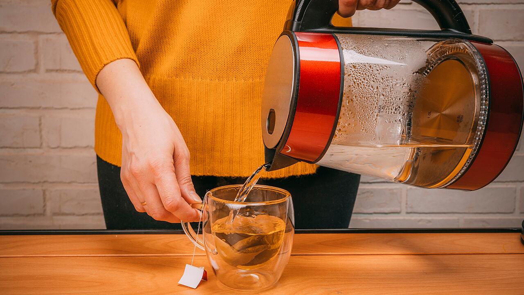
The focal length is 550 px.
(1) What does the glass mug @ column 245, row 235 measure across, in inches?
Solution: 3.8 in.
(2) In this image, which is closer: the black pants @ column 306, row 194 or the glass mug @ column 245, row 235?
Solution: The glass mug.
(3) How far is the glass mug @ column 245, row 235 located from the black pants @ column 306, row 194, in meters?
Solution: 0.244 m.
